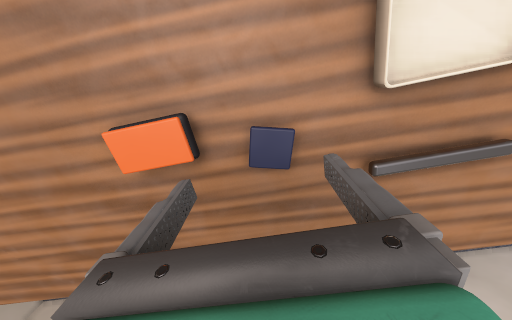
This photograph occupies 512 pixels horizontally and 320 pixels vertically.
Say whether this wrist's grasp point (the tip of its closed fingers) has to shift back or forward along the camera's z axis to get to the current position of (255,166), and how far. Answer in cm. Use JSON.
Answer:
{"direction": "forward", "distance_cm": 7.2}

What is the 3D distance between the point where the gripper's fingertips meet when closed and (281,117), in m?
0.09

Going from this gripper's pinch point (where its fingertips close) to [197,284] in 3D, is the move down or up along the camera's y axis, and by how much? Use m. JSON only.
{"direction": "down", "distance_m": 0.021}

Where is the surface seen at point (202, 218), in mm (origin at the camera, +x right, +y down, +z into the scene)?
(-80, 87, 269)

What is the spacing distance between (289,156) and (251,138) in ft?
0.17

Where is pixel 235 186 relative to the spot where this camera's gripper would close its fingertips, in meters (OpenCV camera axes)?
(-0.028, 0.021, 0.093)

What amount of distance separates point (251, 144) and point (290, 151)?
4.7cm

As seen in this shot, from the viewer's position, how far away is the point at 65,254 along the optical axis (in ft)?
1.00

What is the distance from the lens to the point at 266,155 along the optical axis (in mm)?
218

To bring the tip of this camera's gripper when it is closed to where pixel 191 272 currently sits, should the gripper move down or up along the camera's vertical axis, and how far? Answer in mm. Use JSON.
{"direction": "down", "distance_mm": 20}

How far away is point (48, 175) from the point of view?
0.800 ft

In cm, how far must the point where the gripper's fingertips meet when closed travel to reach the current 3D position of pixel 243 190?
10.1

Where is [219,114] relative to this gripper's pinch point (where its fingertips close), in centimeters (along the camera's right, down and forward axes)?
(-4.2, -6.7, 5.5)

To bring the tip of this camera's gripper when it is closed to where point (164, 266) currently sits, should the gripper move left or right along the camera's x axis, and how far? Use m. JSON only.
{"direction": "left", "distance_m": 0.031}

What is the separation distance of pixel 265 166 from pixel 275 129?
0.156ft

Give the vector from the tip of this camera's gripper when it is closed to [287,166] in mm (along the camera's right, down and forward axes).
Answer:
(38, -7, 71)

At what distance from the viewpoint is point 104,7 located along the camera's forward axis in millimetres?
170

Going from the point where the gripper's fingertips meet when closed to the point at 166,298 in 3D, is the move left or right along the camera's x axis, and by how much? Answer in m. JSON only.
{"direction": "left", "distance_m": 0.025}

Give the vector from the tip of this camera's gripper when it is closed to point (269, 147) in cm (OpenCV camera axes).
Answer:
(1.5, -2.9, 6.2)

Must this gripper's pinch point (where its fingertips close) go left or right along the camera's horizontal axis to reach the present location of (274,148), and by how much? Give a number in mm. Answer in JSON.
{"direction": "right", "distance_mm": 21}
